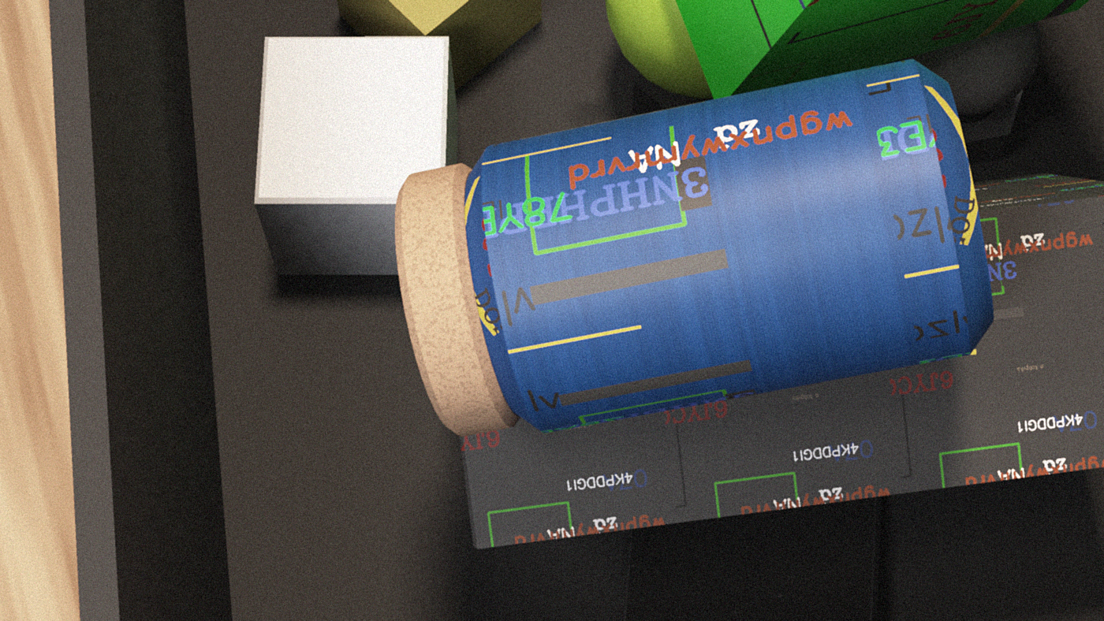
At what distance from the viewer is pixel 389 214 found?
0.587 metres

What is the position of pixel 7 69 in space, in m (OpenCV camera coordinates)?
(-0.166, -0.073, 0.657)

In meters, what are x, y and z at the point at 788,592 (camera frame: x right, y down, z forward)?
(0.063, 0.075, 0.578)

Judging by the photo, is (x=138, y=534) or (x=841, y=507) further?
(x=841, y=507)

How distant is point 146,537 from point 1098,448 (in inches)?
8.76

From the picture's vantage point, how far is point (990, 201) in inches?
20.87

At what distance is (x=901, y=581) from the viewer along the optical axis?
1.937 ft

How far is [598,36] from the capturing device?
65.6 centimetres

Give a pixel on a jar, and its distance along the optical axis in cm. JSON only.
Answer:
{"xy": [696, 254], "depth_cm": 43.2}

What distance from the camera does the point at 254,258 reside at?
62.9 cm

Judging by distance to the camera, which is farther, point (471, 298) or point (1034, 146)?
point (1034, 146)

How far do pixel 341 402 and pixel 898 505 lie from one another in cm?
15.9

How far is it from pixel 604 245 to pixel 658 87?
200 mm

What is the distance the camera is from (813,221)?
1.405ft

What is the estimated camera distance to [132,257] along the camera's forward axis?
493 millimetres

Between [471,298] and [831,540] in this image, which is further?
[831,540]

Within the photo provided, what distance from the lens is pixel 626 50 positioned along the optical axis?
599 mm

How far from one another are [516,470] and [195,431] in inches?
4.02
